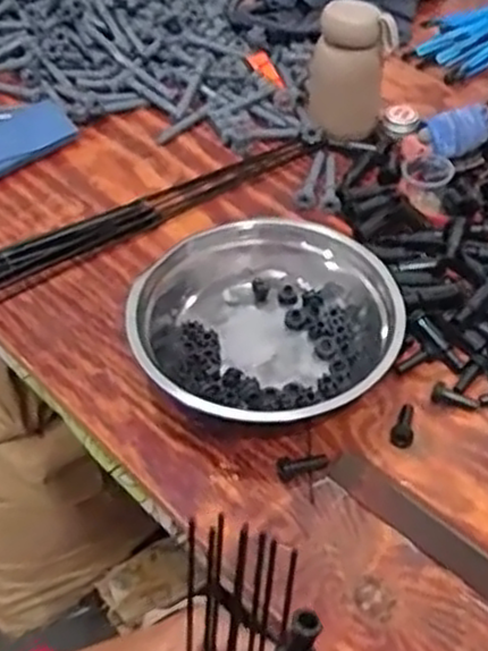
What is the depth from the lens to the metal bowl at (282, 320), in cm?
66.6
